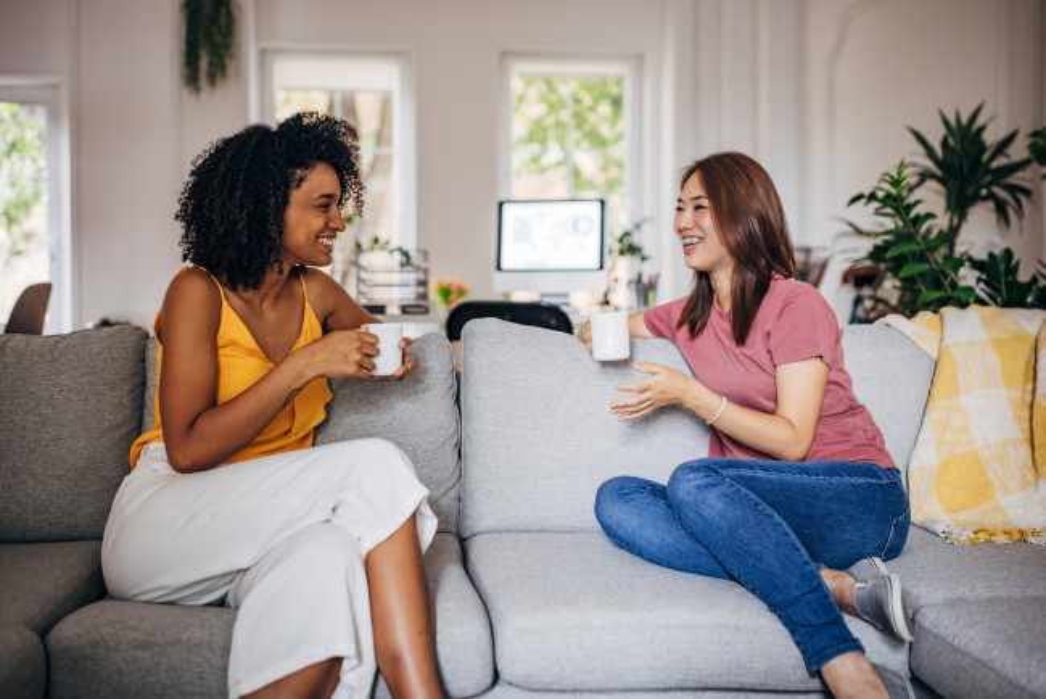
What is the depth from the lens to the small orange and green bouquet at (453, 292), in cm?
412.7
